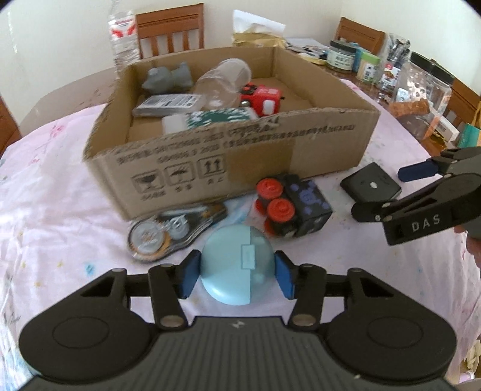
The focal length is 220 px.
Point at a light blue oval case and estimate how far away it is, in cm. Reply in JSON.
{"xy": [237, 254], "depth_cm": 13.7}
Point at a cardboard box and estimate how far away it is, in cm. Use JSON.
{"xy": [147, 170], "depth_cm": 14.4}
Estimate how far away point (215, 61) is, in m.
0.309
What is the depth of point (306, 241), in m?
0.174
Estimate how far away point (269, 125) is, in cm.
14.6
